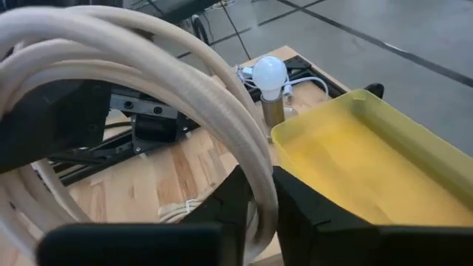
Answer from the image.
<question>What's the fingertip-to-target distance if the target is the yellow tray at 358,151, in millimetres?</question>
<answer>353 millimetres</answer>
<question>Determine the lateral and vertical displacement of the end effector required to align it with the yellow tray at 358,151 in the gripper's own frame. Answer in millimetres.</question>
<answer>right: 192 millimetres, down: 113 millimetres</answer>
